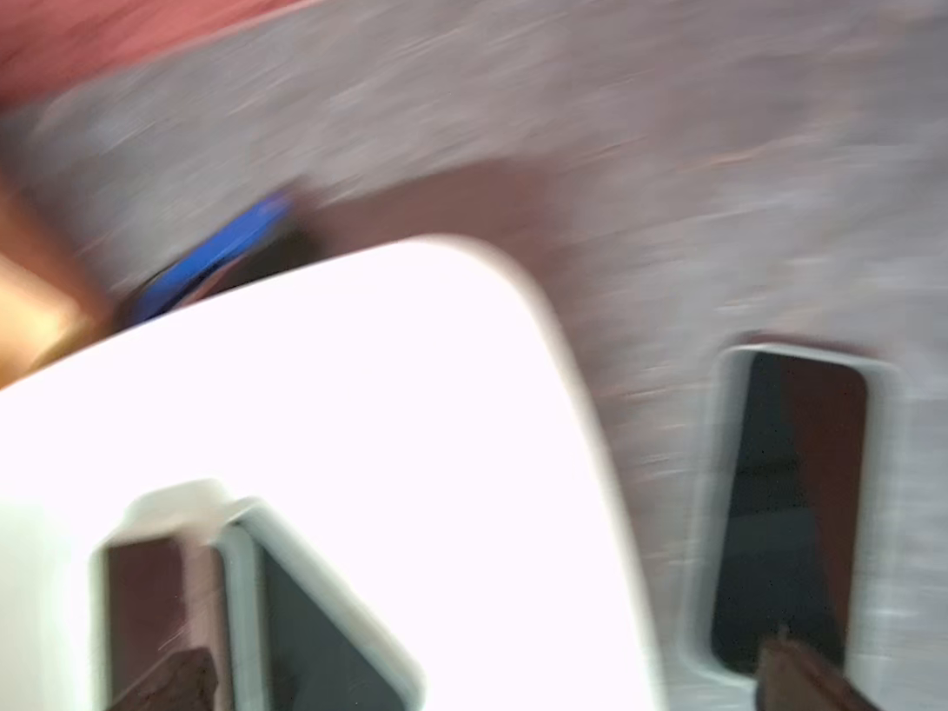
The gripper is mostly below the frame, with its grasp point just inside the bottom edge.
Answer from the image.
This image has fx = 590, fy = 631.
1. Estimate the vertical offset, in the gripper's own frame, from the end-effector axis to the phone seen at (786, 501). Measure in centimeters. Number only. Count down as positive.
10.1
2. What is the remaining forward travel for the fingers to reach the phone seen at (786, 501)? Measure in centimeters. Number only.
16.6
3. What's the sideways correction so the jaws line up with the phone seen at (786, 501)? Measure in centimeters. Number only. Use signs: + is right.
15.0
